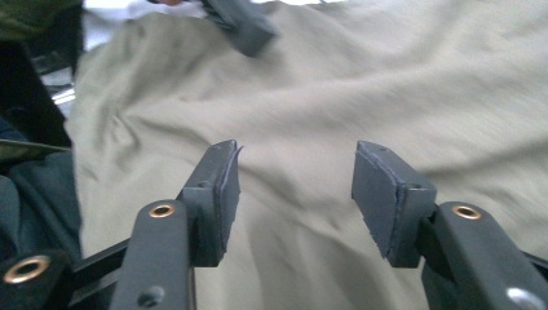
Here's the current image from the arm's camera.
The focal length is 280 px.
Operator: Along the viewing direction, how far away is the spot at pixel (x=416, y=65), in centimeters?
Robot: Around 20.0 cm
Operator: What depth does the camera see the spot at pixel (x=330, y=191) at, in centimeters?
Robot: Around 15.8 cm
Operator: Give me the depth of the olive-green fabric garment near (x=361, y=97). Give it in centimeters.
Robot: Around 18.9 cm
